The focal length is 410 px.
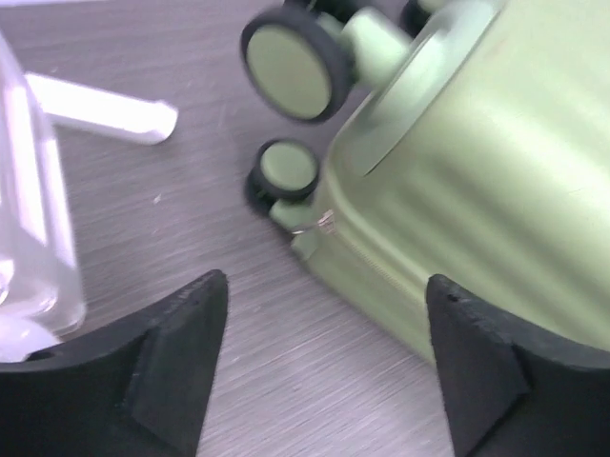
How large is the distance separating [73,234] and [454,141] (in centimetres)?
29.2

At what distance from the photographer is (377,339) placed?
0.362m

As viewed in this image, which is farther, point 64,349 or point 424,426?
point 424,426

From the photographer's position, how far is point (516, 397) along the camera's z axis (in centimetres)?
7.3

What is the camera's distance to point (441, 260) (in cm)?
21.8

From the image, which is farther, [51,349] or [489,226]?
[489,226]

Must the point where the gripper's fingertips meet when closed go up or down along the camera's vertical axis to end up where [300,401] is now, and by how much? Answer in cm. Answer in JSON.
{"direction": "down", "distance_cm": 12.0}

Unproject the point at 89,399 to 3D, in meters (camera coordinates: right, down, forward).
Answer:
(-0.034, 0.027, 0.066)

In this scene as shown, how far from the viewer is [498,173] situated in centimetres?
16.3

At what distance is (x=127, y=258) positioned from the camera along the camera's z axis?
333mm

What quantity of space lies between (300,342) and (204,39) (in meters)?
0.307

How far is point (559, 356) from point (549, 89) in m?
0.137

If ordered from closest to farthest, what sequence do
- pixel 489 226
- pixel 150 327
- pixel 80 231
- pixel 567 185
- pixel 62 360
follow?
pixel 62 360 < pixel 150 327 < pixel 567 185 < pixel 489 226 < pixel 80 231

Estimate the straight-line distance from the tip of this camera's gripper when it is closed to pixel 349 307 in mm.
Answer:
224

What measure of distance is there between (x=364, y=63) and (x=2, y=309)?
212 millimetres

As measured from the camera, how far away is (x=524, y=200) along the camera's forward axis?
16.3cm

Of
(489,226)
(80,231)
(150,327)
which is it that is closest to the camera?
(150,327)

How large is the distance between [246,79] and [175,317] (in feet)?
1.168

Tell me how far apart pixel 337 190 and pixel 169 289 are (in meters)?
0.175

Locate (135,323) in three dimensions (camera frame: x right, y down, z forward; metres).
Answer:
(-0.039, 0.022, 0.097)

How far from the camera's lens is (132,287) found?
12.88 inches

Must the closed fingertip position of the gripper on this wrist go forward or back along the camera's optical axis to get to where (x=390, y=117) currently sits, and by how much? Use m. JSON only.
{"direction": "forward", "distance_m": 0.025}

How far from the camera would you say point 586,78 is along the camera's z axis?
0.568 feet

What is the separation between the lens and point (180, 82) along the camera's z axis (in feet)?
1.292

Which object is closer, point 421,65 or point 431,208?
point 421,65

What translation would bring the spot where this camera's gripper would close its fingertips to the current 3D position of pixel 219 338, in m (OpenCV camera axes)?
(-0.036, 0.018, -0.009)

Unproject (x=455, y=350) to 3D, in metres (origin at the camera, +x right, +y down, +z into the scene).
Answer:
(0.042, 0.034, 0.111)
